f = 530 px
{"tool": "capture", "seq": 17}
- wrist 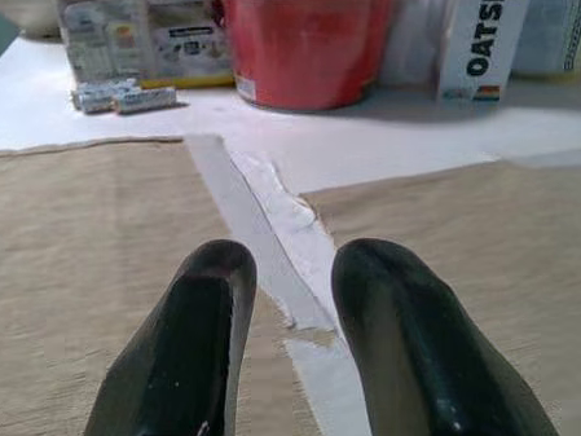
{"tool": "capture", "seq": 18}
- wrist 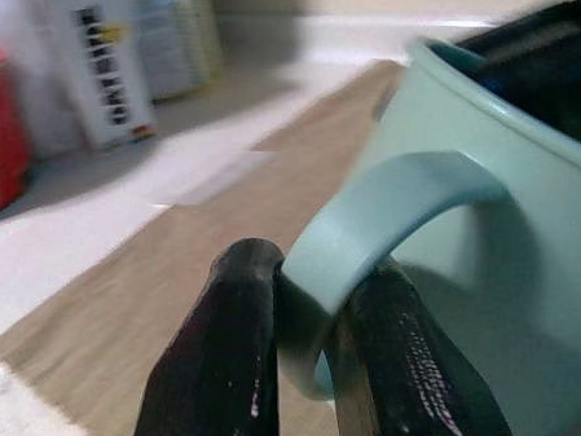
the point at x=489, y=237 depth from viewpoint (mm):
105
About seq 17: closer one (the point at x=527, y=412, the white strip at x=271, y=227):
point at x=527, y=412
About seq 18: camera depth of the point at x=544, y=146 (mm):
93
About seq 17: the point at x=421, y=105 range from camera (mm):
372
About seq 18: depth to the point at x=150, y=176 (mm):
328
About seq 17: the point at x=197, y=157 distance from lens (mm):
300
